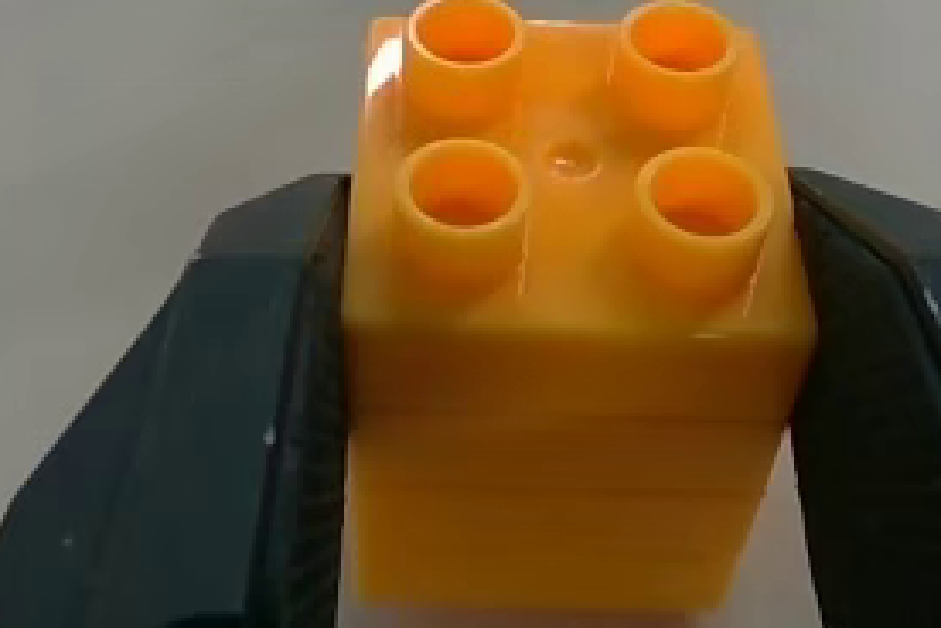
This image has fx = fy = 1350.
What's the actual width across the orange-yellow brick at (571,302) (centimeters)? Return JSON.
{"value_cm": 3.0}
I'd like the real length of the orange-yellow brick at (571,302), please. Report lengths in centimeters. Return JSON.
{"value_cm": 4.4}
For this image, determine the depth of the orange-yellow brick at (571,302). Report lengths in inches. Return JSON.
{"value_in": 3.4}
